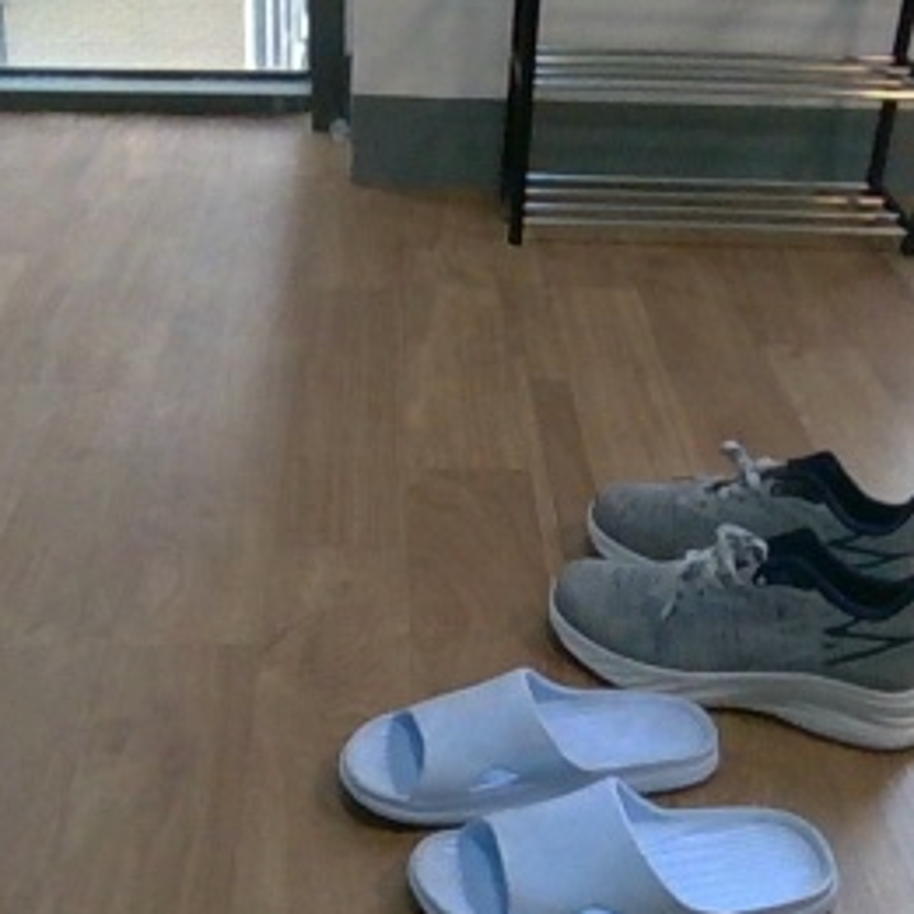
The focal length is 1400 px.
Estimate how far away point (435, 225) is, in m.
1.693
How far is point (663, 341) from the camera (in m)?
1.379
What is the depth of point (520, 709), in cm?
81.4
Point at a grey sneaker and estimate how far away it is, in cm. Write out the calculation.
Pixel: (754, 628)
Edge pixels: (732, 706), (774, 540)
Size in pixels = sqrt((774 - 732)**2 + (706 - 540)**2) = 171 px
Real size ~ 11.0 cm
Distance from the camera = focal length * real size / size in pixels = 1400 * 11.0 / 171 = 90.1 cm
